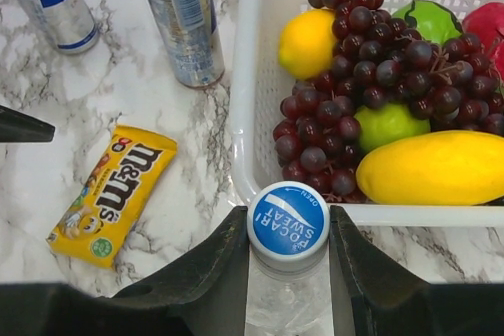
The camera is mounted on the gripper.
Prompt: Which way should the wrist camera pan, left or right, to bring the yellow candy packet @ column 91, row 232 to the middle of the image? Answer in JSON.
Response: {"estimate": "left"}

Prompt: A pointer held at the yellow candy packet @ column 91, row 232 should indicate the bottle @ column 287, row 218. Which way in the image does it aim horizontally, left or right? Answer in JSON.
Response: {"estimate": "right"}

